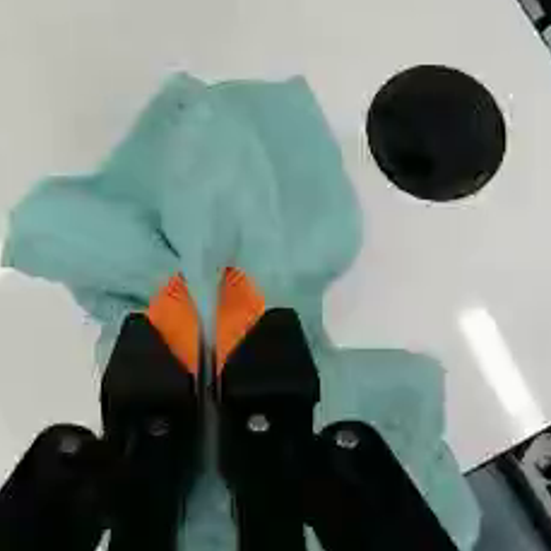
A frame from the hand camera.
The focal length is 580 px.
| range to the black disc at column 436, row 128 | 37 centimetres |
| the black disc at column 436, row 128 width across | 9 centimetres |
